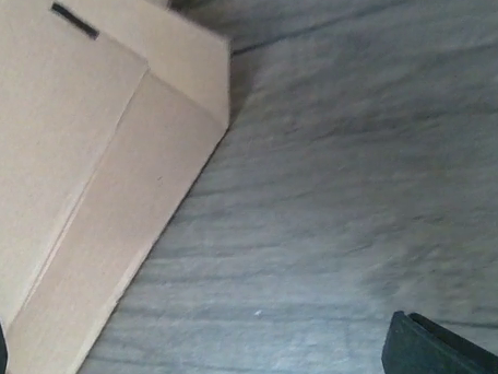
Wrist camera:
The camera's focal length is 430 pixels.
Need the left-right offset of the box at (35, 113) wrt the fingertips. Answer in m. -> For the box at (35, 113): 0.082 m left.
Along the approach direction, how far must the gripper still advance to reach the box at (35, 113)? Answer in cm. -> Still 14.1 cm.
